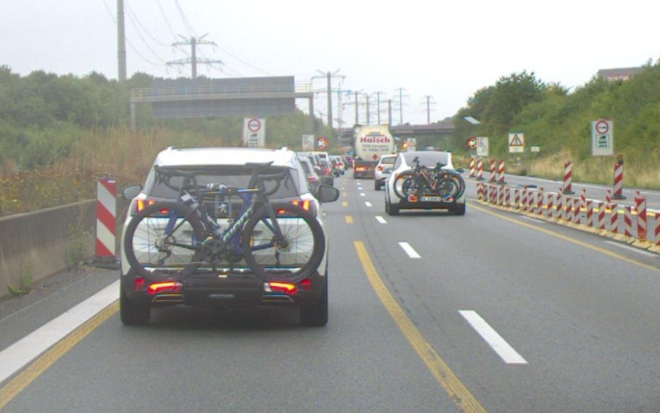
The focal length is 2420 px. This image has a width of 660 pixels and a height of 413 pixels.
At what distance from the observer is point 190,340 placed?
64.4 feet

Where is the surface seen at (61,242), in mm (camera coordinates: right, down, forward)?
(-3289, 439, 29554)

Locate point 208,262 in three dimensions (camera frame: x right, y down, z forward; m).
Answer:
(-0.99, 0.45, 19.64)

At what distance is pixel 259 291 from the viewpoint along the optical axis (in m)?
19.5

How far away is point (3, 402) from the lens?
47.9ft

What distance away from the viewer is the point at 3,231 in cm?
2466

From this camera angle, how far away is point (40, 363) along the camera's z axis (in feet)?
57.2

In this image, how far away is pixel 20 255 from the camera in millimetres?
25645

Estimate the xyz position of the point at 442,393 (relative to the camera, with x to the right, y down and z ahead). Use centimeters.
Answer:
(73, 120, 1559)

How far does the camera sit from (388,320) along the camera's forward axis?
72.9 ft

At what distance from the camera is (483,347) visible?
19.2 m

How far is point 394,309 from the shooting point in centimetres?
2410
